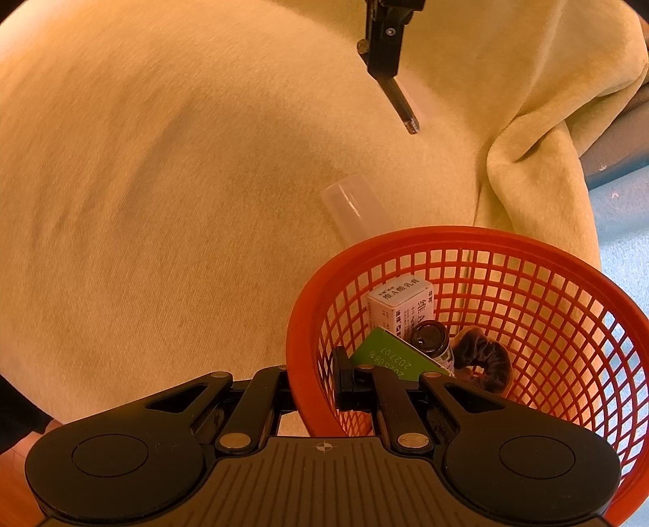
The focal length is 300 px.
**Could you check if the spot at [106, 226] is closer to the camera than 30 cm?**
Yes

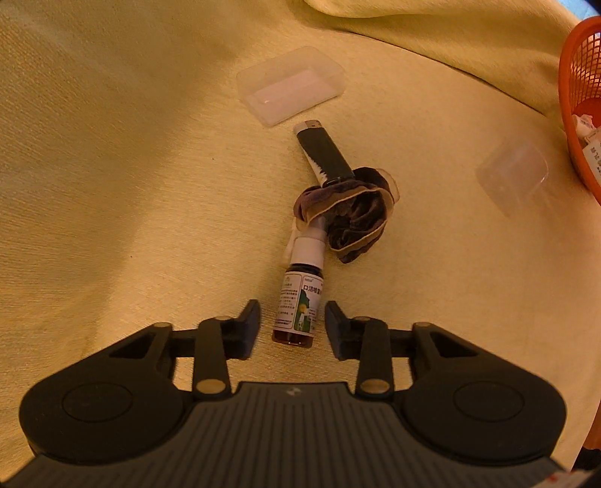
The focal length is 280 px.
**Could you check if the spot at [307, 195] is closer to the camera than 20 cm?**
Yes

